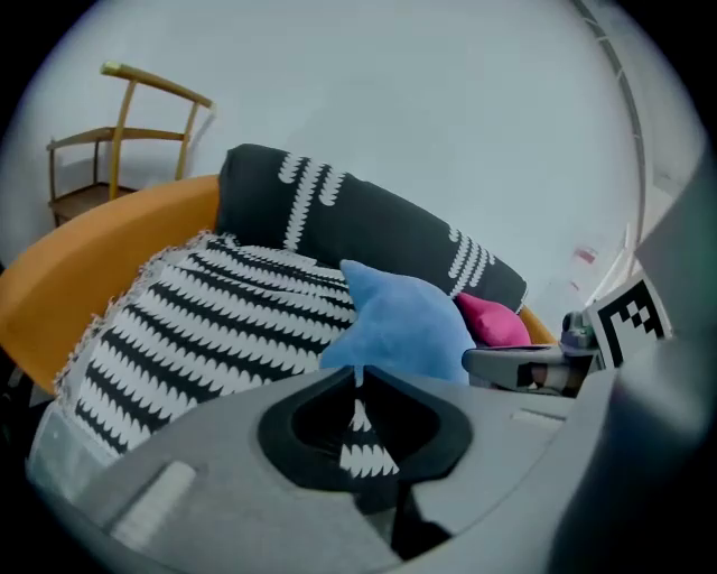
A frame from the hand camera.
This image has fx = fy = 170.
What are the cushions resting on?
An orange sofa with a black-and-white throw
How do the dark patterned bolster near (371, 225) and the point at (337, 327) compare, which is closer to the camera?
The point at (337, 327)
Give me the range from the camera to the point at (226, 243).
38.5 cm
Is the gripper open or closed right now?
It looks closed.
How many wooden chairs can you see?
There is one wooden chair.
